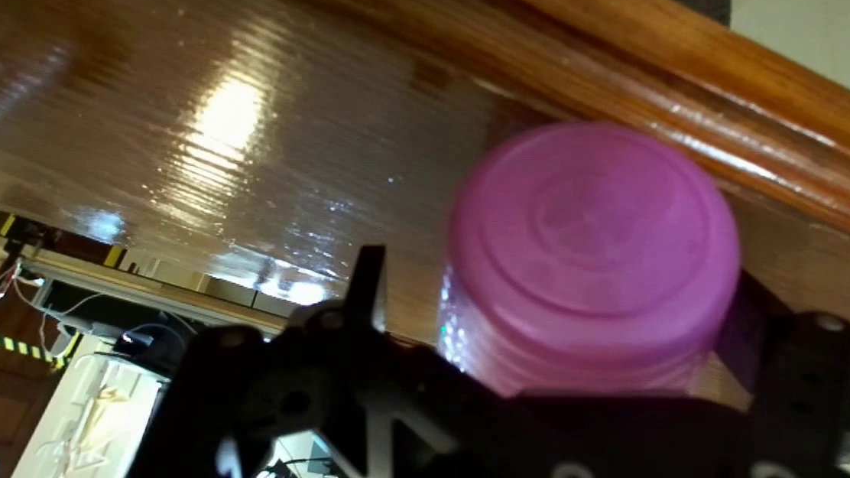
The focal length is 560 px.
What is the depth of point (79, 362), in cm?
330.4
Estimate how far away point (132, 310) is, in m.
1.839
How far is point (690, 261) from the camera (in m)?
0.117
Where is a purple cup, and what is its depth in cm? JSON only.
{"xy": [592, 274], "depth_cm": 11.6}
